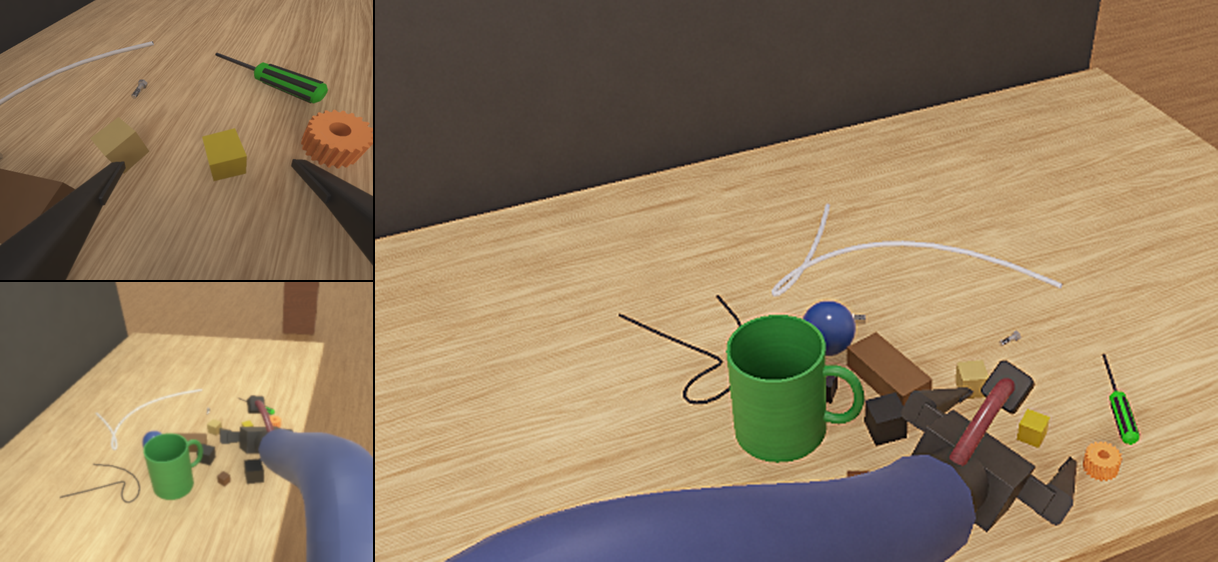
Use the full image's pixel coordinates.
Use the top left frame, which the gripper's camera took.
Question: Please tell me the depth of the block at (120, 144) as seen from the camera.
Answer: 126 mm.

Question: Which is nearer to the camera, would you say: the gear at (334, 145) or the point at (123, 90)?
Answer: The gear at (334, 145).

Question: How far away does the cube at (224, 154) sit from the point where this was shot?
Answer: 107 mm.

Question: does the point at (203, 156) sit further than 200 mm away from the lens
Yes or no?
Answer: No.

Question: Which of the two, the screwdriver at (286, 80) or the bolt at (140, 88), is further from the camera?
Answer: The bolt.

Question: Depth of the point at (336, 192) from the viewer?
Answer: 81 mm.

